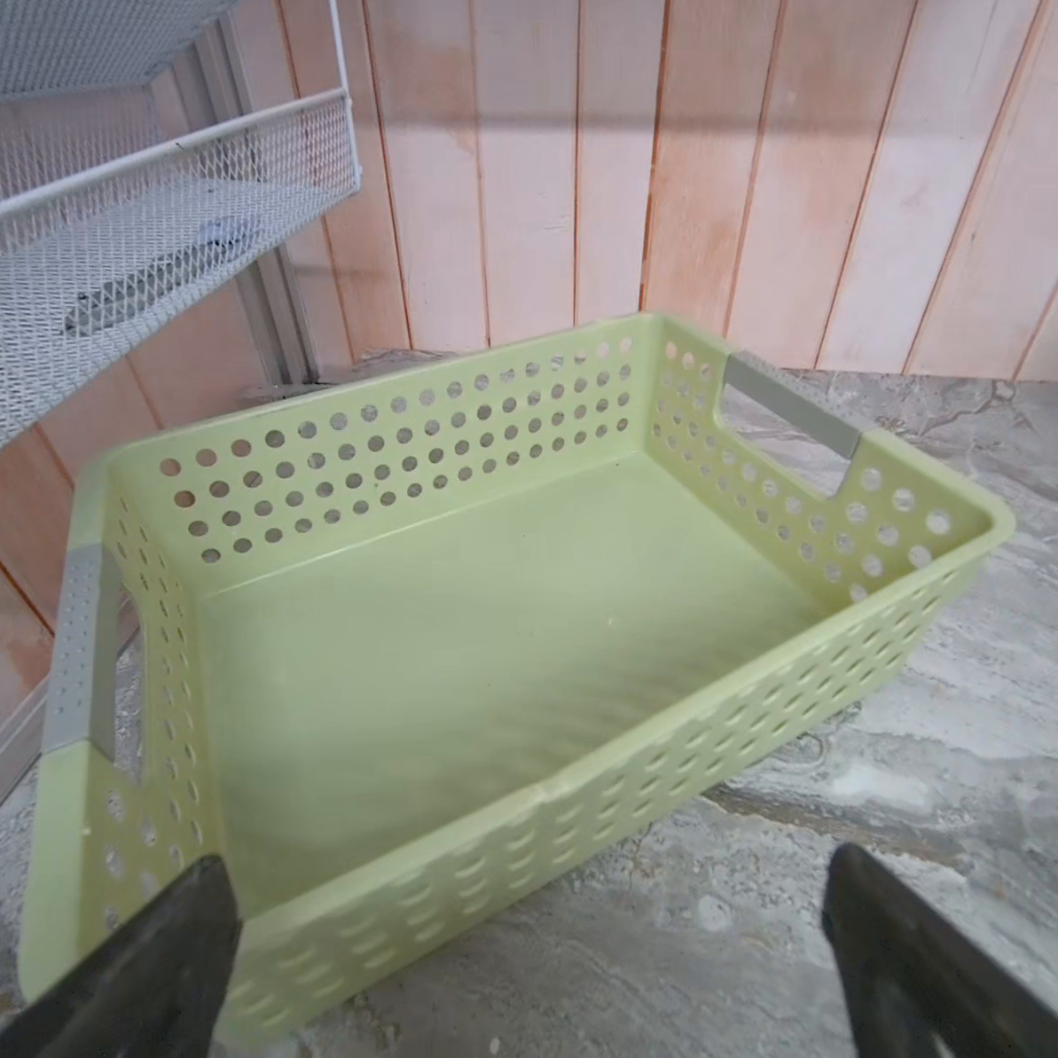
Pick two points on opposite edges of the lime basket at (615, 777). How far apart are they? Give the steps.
Actual size ~ 29.6 cm
Opposite edges: (33, 840), (802, 393)
Size in the image = sqrt((802 - 33)**2 + (840 - 393)**2) = 889 px
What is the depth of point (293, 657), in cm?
27.0
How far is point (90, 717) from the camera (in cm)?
15.7
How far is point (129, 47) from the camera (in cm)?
29.0
